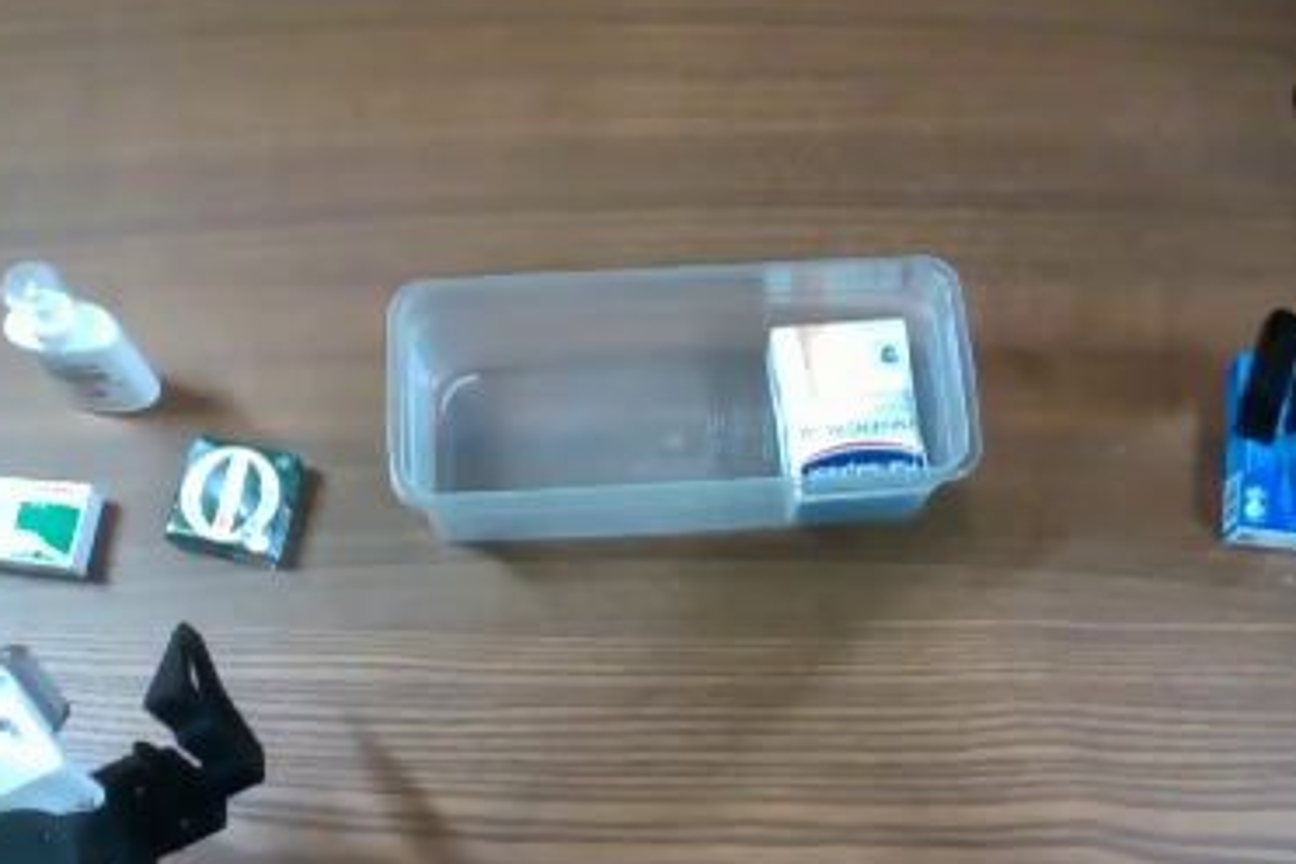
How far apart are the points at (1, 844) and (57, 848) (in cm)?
2.3
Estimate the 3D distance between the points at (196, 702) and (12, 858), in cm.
13.1
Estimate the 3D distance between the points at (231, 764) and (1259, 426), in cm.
53.9
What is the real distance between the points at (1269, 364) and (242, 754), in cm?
54.8
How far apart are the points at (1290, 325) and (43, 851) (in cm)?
64.6
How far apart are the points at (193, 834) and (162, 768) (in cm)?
5.1
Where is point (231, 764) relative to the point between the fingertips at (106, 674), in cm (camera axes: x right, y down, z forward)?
7.6, 3.7, -5.6
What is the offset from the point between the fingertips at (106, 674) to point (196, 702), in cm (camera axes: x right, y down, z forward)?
6.6, 0.5, -7.9
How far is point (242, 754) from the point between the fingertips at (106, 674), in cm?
10.6
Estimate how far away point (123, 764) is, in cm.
69.6
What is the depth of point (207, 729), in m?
0.719
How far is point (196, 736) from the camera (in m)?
0.721
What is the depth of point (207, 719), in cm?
72.3
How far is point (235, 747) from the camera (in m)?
0.731
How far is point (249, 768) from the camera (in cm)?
74.2
